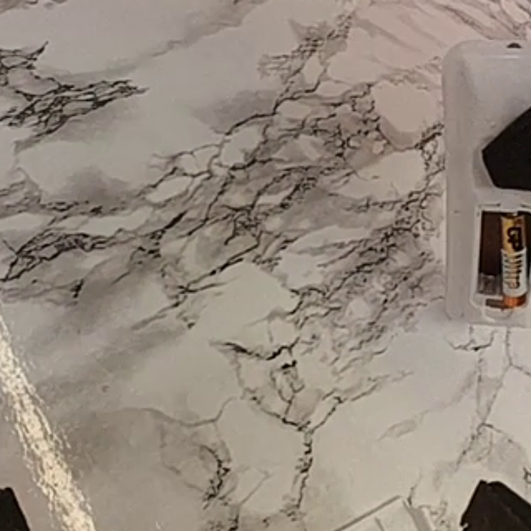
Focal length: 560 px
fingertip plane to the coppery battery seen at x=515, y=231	11.3 centimeters
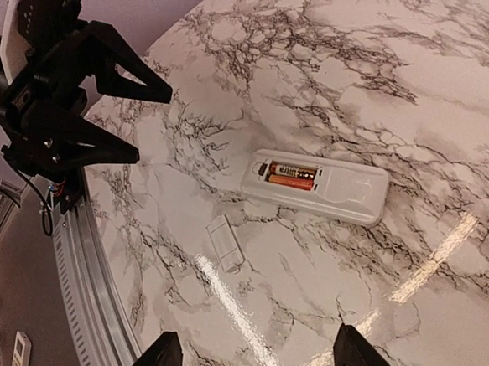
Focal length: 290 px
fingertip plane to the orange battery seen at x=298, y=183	16.1 centimeters
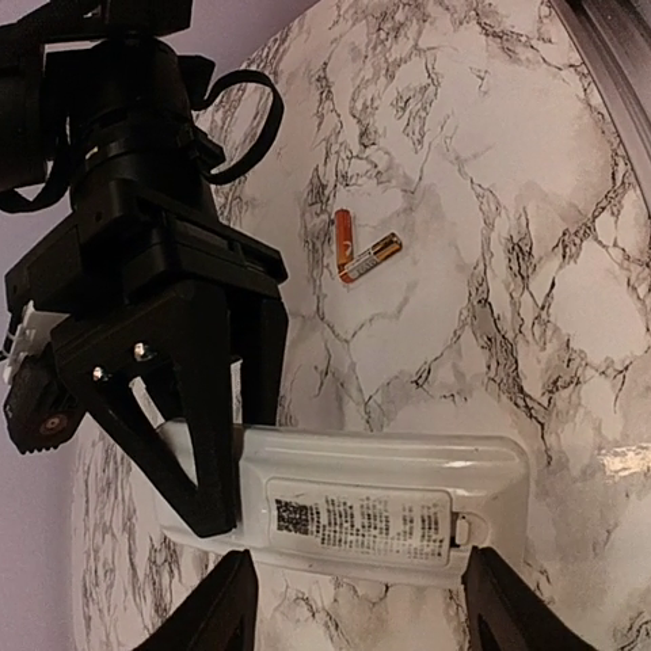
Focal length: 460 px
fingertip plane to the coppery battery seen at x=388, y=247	19.9 centimeters
